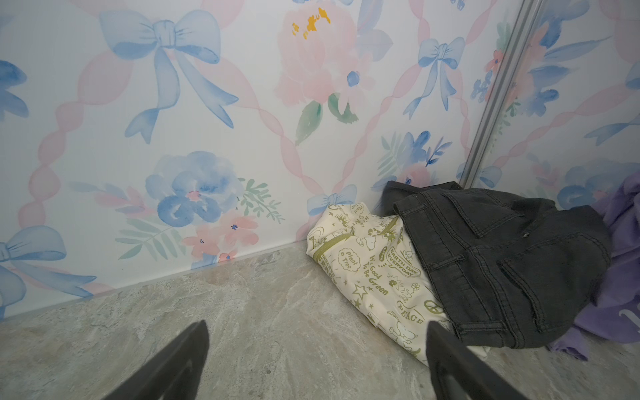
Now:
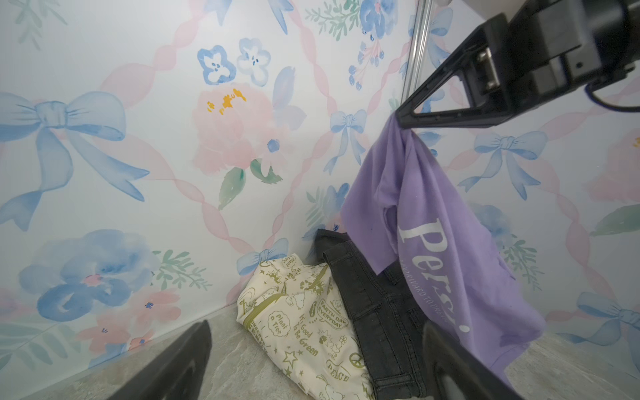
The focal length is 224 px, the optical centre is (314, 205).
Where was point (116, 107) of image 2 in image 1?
[213, 27]
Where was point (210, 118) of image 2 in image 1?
[294, 43]
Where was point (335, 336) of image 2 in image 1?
[406, 282]
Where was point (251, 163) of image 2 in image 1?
[329, 98]
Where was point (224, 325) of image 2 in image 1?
[295, 256]
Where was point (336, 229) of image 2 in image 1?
[408, 182]
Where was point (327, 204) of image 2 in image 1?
[401, 153]
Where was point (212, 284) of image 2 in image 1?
[285, 218]
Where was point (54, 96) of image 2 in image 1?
[166, 14]
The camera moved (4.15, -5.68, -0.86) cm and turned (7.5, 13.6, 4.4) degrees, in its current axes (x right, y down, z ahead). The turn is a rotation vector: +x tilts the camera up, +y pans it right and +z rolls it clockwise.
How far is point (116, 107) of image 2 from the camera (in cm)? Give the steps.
Same point in image 1: (213, 27)
Lens distortion: small, but non-square pixels can throw off triangulation
Estimated depth: about 32.3 cm
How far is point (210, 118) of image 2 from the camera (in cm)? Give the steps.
Same point in image 1: (294, 43)
Lens distortion: small, but non-square pixels can throw off triangulation
Estimated depth: about 40.5 cm
